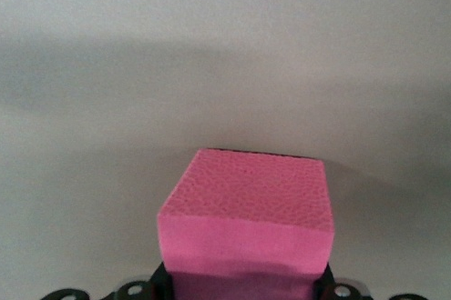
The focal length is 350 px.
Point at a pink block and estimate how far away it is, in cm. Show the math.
Position in the image: (246, 231)
Endpoints: (161, 250), (330, 250)
Size in the image = 330 − 161 = 169 px
True size ≈ 5.7 cm
Distance from the camera = focal length × true size / size in the image = 350 × 5.7 / 169 = 11.8 cm
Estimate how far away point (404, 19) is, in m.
0.148
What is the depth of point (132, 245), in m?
0.195
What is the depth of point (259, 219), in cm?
11.5
